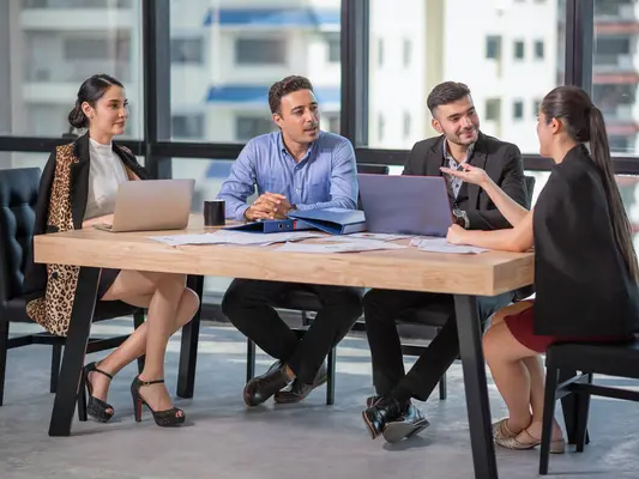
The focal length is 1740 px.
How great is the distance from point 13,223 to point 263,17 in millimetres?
2833

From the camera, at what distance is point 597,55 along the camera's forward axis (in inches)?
297

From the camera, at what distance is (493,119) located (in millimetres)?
7899

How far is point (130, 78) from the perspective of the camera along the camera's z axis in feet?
29.5

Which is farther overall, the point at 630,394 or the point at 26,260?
the point at 26,260

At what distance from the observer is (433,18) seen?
316 inches

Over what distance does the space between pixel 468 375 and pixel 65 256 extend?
1.39 meters

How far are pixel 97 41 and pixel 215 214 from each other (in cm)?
345

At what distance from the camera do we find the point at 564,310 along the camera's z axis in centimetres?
491

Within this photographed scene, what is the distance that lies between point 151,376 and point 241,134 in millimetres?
3082

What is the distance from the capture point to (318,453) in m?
5.50

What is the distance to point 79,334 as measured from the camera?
566cm

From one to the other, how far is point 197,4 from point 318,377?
3.11 metres

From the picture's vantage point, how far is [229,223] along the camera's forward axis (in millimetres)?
6115

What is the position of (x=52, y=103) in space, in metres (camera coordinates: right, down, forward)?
(-1.43, -0.73, 9.34)

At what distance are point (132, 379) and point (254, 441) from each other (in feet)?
4.23

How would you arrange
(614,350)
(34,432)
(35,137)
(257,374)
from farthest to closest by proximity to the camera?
(35,137), (257,374), (34,432), (614,350)

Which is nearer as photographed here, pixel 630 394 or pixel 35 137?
pixel 630 394

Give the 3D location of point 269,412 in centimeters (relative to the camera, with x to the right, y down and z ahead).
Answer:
(-18, 61, 618)

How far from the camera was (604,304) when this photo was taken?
489cm

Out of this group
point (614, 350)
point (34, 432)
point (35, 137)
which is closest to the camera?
point (614, 350)

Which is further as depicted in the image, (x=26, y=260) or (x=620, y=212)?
(x=26, y=260)

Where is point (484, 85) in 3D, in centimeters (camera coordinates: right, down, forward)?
(75, -70, 790)
